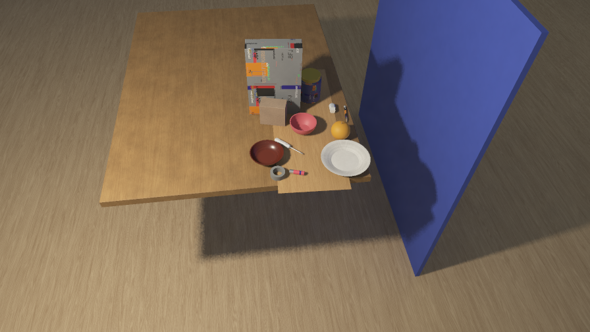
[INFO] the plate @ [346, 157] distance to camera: 1.45 metres.
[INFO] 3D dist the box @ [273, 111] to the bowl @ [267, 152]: 0.15 metres.
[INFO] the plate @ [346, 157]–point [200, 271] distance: 1.01 metres.
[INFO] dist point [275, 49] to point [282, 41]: 0.05 metres.
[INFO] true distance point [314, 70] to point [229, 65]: 0.41 metres.
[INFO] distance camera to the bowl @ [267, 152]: 1.46 metres.
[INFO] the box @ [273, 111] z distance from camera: 1.50 metres.
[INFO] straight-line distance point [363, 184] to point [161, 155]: 1.29 metres.
